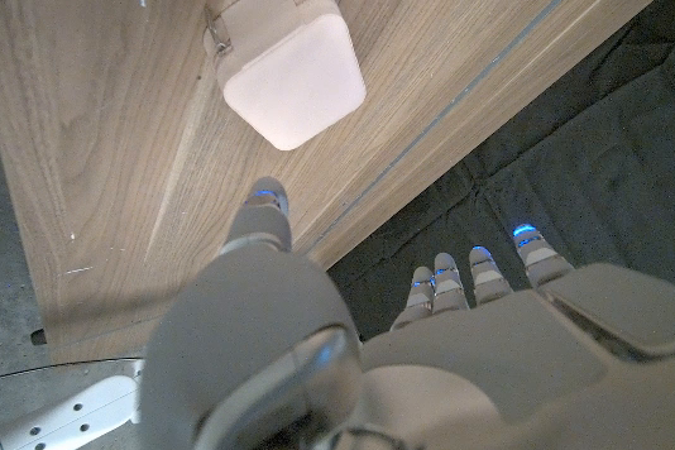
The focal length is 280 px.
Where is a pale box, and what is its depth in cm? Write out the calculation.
Pixel: (291, 76)
Edge pixels: (220, 88), (353, 48)
Apparent span = sqrt((353 - 220)^2 + (88 - 48)^2) = 139 px
True span: about 10.0 cm
Distance from the camera = focal length * true span / apparent span = 280 * 10.0 / 139 = 20.1 cm
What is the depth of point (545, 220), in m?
0.716
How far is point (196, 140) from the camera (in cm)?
27.6
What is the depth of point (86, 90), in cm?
19.6
